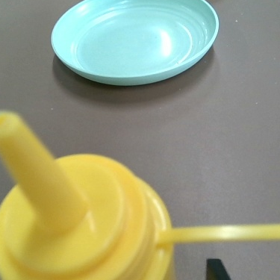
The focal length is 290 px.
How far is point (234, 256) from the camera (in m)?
0.206
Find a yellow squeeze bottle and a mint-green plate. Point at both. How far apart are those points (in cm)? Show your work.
Yellow squeeze bottle: at (82, 251), depth ≈ 7.5 cm
Mint-green plate: at (135, 34), depth ≈ 36.9 cm
Offset in the image plane ≈ 18.6 cm
Depth offset = 36.9 − 7.5 = 29.4 cm
Straight-line distance = √(offset in the image plane² + depth offset²) = √(18.6² + 29.4²) = 34.8 cm
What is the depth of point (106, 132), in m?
0.282
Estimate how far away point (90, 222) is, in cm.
7.6
